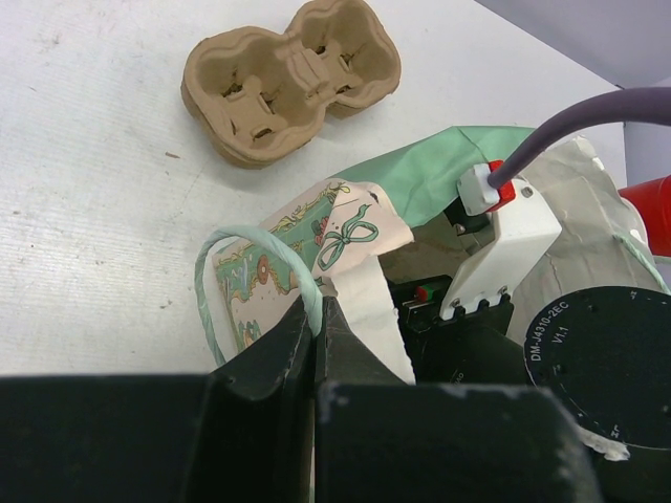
Camera distance of the surface at <267, 374> (cm)?
about 7.8cm
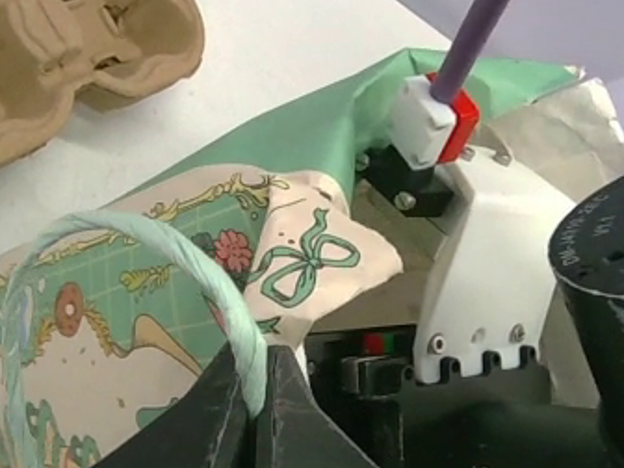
Camera distance of the surface at <526, 348> (cm)?
about 22.6cm
